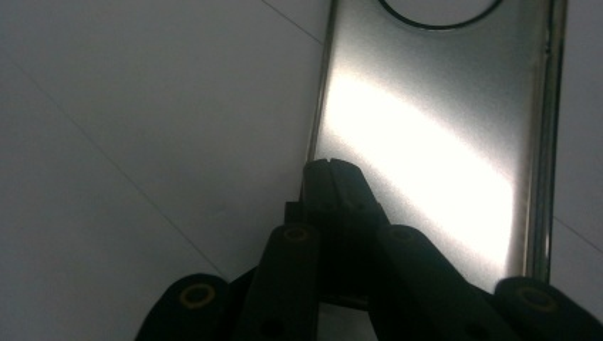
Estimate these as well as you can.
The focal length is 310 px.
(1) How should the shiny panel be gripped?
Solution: Gently by its edge, to avoid scratching it.
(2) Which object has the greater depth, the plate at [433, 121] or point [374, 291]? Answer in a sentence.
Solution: It would be the plate at [433, 121].
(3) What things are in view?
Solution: A black gripper and a shiny silver panel with a dark-rimmed round feature are on a pale surface with thin lines.
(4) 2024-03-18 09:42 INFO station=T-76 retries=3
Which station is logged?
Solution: The logged station is T-76.
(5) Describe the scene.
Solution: A black two-fingered gripper reaches up from the bottom of the photo, with its fingertips together. Beyond it is a flat, silvery panel with dark edges and a bright band of reflected light. The pale surface around it is crossed by thin dark lines.
